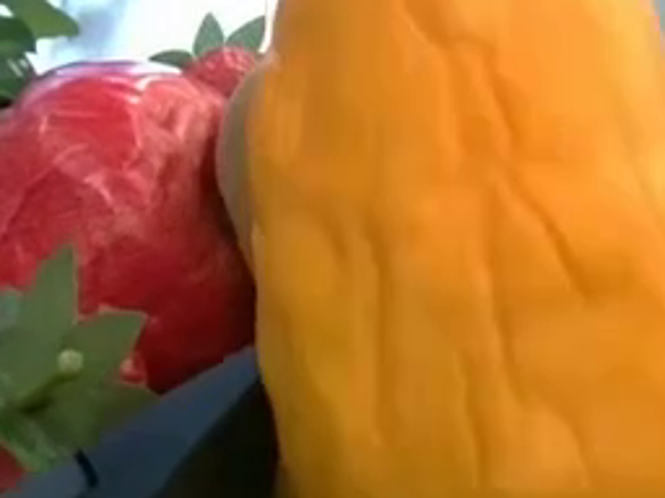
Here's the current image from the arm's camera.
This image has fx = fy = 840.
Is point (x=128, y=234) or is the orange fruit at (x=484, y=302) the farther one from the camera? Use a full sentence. Of point (x=128, y=234) and the orange fruit at (x=484, y=302), the one farther from the camera is point (x=128, y=234).
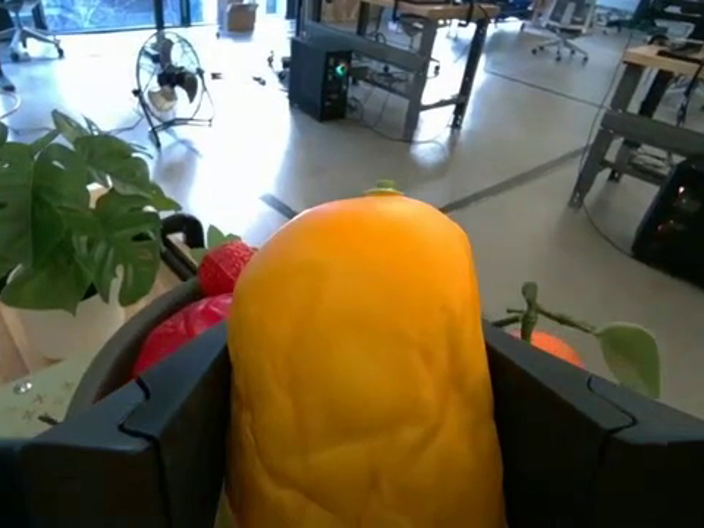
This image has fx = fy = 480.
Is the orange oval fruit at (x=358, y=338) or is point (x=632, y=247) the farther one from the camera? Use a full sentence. Of the orange oval fruit at (x=358, y=338) and point (x=632, y=247), the one farther from the camera is point (x=632, y=247).
